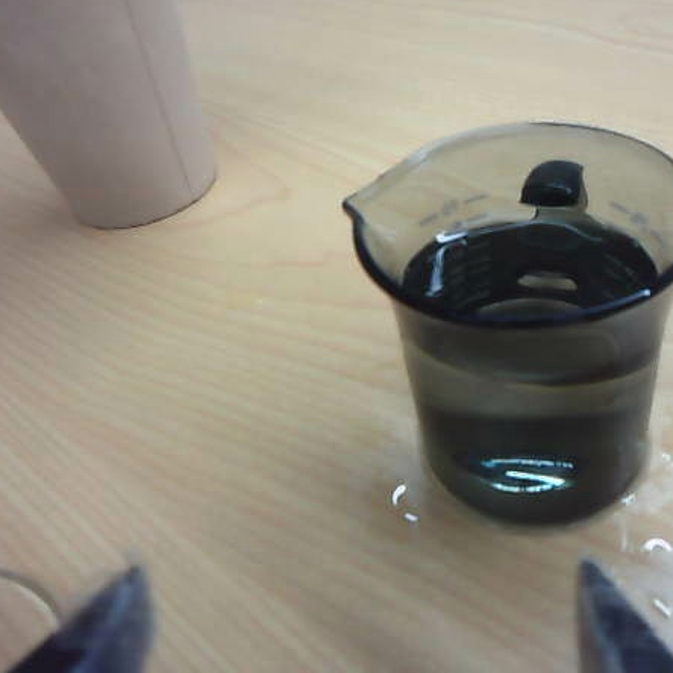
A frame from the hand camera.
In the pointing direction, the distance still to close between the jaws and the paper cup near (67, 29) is 13.7 centimetres.
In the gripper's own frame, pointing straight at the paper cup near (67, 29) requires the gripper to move up.
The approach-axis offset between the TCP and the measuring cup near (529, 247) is 6.6 centimetres.
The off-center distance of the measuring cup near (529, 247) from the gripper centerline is 2.8 centimetres to the right.
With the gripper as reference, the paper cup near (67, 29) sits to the left.
